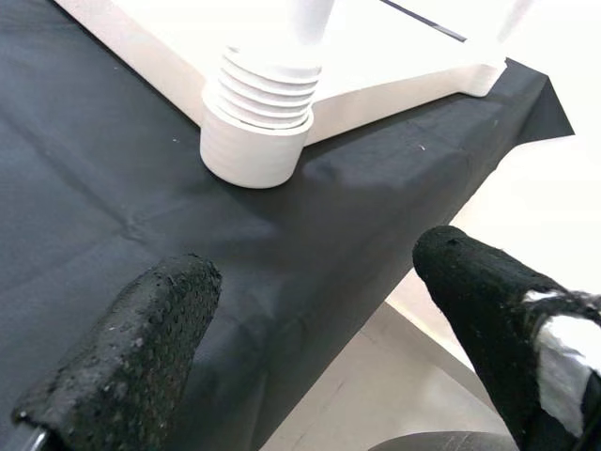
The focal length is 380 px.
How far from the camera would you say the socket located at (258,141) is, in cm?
18

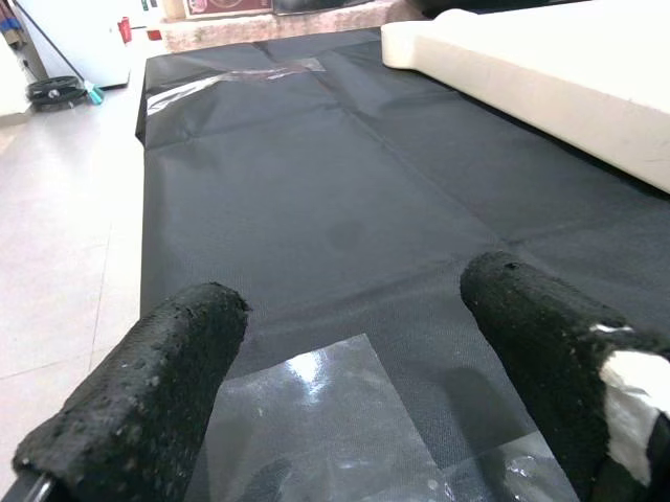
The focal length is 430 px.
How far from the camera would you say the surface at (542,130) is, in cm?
27

